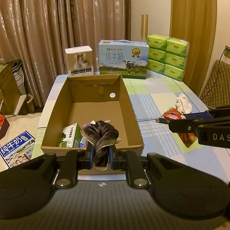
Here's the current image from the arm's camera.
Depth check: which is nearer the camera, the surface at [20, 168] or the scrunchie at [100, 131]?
The surface at [20, 168]
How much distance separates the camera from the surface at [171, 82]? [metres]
0.750 m
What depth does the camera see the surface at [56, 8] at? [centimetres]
97.8 cm
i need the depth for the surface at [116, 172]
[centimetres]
32.2 cm
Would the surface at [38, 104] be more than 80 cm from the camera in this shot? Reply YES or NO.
YES
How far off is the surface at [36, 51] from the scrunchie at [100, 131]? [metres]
1.624 m
